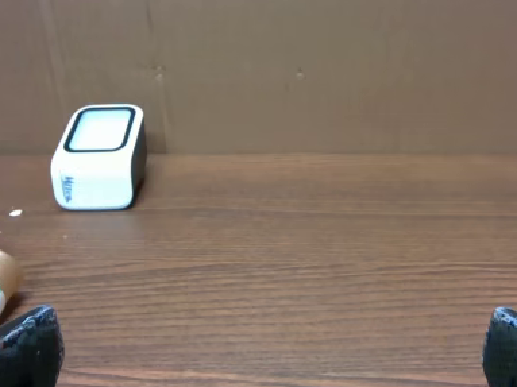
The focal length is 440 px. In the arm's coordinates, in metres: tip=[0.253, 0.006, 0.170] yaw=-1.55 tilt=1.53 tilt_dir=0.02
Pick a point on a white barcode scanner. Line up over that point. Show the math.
White barcode scanner: pixel (101, 153)
Going straight down, the gripper lands: below the picture
Gap right in the picture ~ -0.194 m
Gap up in the picture ~ 0.378 m
Picture right, in the arm's axes = (cos(yaw), sin(yaw)) = (cos(-1.55), sin(-1.55)) = (0.021, -1.000)
Picture up, in the arm's axes = (-sin(yaw), cos(yaw)) = (1.000, 0.021)
Move = gap right * picture right + gap up * picture up = -0.194 * (0.021, -1.000) + 0.378 * (1.000, 0.021) = (0.374, 0.202) m
Target = tip + move = (0.253, 0.006) + (0.374, 0.202) = (0.627, 0.208) m
Length of the move = sqrt(0.374**2 + 0.202**2) = 0.425 m
Lined up already (within 0.02 m)? 0.425 >= 0.02, so no
